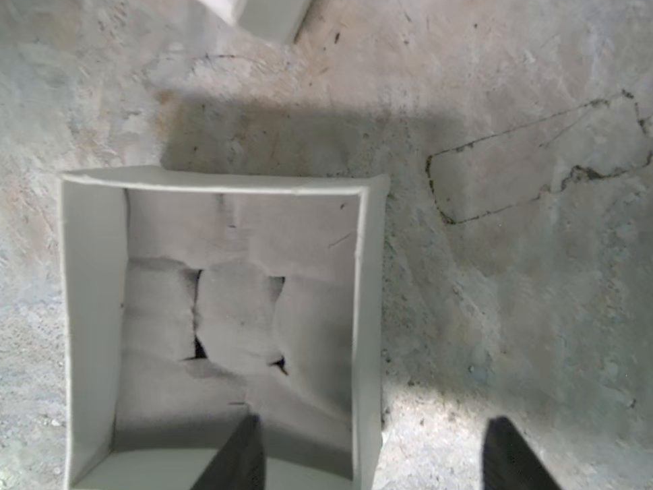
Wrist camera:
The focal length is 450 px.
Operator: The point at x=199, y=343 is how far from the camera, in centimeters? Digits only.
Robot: 14.0
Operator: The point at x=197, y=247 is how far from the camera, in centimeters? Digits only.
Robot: 13.7
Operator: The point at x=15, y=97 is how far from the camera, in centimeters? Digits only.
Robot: 14.9
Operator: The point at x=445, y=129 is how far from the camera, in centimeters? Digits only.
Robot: 11.7
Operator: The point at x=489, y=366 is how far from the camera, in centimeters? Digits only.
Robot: 12.6
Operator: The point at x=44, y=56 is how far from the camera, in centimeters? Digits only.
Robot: 14.4
